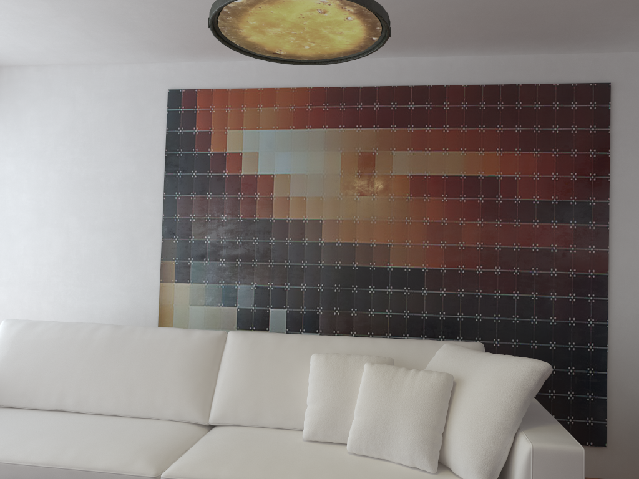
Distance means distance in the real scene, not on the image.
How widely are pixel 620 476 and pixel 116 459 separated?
2.78 metres

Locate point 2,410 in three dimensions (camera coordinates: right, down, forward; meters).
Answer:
(-1.59, 0.86, 2.77)

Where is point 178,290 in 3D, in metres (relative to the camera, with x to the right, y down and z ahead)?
(-0.93, 0.34, 3.62)

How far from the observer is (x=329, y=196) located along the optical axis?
11.5 feet

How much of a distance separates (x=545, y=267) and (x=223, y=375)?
1.97 metres

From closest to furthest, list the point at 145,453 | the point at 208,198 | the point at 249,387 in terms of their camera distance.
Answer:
the point at 145,453
the point at 249,387
the point at 208,198

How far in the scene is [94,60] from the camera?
3705mm

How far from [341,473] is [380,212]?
1.74m

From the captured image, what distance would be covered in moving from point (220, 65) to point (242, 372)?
206 cm

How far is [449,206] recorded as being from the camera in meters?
3.39

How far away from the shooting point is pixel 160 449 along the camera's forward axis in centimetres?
231

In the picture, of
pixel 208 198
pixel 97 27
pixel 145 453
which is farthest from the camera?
pixel 208 198

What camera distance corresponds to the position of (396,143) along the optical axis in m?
3.45

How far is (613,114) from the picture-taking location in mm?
3283

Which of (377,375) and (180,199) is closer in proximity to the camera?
(377,375)

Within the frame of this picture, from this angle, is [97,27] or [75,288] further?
[75,288]

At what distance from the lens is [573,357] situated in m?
3.25

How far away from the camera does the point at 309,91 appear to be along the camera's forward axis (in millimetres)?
3549

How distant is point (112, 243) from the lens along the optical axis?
12.2 feet

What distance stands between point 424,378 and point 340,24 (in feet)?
4.68

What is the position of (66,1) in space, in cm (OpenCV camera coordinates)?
(-130, -123, 285)

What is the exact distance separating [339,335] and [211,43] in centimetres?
195

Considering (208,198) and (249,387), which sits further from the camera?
(208,198)
